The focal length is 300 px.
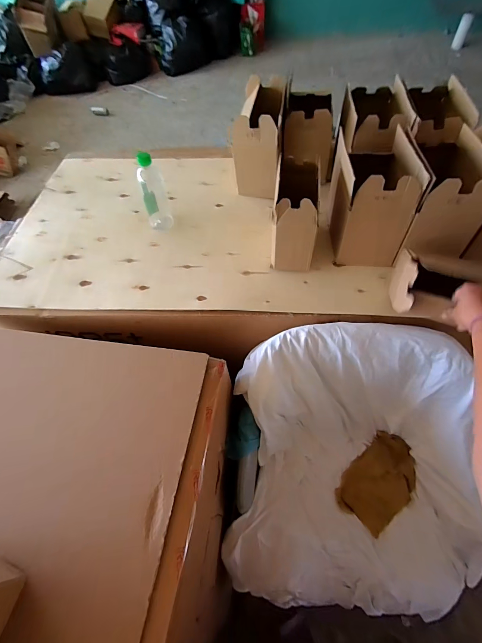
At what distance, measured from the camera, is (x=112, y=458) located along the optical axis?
1.960 feet

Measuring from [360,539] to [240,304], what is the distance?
0.620 m

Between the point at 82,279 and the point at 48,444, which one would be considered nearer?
the point at 48,444

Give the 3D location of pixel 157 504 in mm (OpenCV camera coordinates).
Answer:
(-139, 305, 496)

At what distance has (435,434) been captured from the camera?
683 mm

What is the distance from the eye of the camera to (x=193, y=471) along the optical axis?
0.522 m

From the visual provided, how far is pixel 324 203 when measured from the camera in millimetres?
840

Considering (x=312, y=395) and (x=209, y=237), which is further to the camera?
(x=209, y=237)

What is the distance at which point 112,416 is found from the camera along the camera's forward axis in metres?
0.628

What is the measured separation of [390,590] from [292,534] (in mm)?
237

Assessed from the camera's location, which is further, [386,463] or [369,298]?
[386,463]

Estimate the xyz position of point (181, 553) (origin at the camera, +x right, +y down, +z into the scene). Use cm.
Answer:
(-9.2, 36.3, 46.6)

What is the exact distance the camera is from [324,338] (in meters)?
0.640

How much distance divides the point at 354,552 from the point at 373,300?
22.96 inches

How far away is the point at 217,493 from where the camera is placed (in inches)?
25.70

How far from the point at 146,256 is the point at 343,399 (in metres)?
0.629

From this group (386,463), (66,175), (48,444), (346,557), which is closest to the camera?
(48,444)

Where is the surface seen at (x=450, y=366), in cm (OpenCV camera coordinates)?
(43.3, 9.3, 61.6)

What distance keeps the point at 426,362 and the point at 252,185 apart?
64.2 centimetres

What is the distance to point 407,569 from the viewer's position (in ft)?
2.282

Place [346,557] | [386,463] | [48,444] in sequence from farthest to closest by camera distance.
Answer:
[386,463], [346,557], [48,444]

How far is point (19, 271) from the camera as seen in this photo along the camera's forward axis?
78.9cm

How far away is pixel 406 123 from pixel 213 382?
731 mm
